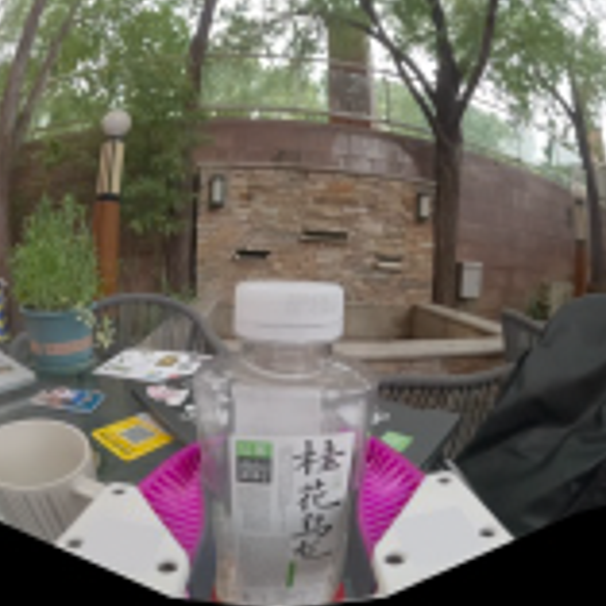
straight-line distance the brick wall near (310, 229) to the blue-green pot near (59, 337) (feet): 9.8
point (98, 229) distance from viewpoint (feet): 7.3
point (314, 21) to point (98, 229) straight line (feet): 11.1
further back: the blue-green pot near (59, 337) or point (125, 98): point (125, 98)
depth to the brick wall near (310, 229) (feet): 10.9
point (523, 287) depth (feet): 12.0
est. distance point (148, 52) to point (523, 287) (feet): 16.6
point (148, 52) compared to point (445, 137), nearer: point (148, 52)
